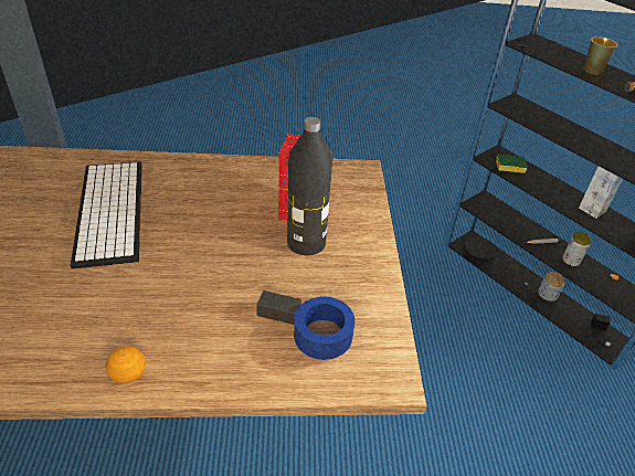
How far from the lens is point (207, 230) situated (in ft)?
4.153

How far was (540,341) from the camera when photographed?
2.066 m

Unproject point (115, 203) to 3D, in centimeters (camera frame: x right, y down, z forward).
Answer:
(-46.2, -7.8, 129.3)

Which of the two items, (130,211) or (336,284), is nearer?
(336,284)

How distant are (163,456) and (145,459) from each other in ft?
0.175

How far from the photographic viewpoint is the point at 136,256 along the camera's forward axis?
3.844 ft

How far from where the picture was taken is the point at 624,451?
1.741 metres

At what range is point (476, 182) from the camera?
283.8 cm

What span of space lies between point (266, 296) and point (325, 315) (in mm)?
120

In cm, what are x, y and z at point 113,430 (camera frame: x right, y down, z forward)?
(-62.9, 59.3, 173.8)

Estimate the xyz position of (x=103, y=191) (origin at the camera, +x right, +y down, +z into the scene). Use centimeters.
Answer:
(-50.1, -10.9, 132.5)

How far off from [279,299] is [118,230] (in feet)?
1.357

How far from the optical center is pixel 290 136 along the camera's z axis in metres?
1.236

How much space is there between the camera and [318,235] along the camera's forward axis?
1190 mm

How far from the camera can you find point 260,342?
1.037 meters

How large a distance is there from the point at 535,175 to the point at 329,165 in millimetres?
1290

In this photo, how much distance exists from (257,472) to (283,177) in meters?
0.943

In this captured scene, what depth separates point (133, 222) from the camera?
1.247 meters

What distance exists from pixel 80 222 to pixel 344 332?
65.2cm
